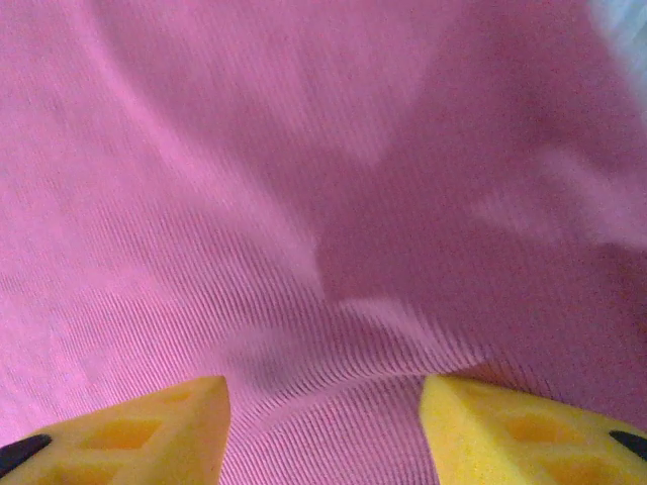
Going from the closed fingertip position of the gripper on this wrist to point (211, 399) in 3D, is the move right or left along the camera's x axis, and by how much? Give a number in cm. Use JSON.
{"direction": "left", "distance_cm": 2.4}

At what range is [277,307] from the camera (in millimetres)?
100

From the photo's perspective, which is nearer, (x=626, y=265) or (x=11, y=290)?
(x=626, y=265)

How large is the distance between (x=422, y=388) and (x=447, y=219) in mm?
41

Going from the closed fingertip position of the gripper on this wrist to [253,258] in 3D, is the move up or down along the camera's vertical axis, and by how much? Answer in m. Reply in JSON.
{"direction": "up", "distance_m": 0.032}

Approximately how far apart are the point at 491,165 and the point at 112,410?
0.282 ft

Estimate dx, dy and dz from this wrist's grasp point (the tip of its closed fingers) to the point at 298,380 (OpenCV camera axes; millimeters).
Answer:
(-8, 1, 10)

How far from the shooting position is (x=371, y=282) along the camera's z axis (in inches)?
3.55

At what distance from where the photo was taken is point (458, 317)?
0.273 feet

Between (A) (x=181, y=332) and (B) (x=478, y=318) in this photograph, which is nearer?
(B) (x=478, y=318)

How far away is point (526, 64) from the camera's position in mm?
71

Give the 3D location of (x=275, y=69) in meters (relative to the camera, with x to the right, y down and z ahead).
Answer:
(-0.011, -0.038, 0.085)

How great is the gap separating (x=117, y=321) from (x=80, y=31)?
0.079 meters

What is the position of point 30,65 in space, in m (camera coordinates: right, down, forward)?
(-0.079, -0.048, 0.105)

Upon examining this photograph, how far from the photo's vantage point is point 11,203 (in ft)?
0.394

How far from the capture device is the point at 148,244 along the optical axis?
0.107 m

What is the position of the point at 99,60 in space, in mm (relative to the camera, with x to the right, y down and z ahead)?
(-57, -46, 98)

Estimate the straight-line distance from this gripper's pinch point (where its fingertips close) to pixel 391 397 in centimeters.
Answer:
1.6

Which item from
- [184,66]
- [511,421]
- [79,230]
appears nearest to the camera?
[511,421]

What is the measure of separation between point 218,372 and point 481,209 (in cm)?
8.1

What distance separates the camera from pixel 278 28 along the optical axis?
83 mm

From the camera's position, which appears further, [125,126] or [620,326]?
[125,126]

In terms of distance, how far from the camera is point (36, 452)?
6.1cm

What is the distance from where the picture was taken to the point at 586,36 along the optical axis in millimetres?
67

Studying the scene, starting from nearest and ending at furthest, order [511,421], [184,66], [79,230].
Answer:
[511,421]
[184,66]
[79,230]

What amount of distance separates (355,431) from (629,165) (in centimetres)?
8.4

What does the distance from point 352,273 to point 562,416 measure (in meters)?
0.048
